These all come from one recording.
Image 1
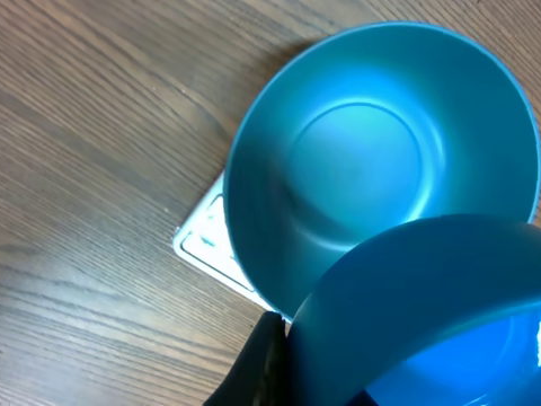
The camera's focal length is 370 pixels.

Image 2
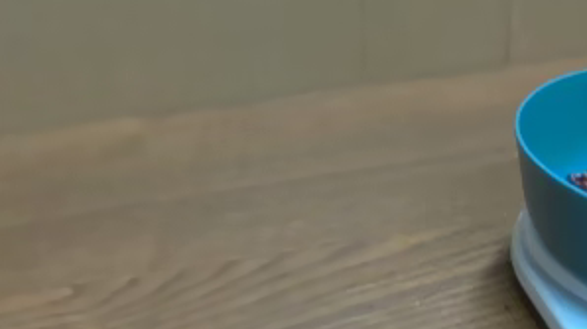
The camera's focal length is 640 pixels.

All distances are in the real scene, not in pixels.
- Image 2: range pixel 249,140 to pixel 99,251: 6.8 inches
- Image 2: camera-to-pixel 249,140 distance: 21.5 inches
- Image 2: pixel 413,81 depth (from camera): 24.5 inches
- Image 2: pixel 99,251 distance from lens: 16.6 inches
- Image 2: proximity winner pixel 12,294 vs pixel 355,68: pixel 12,294
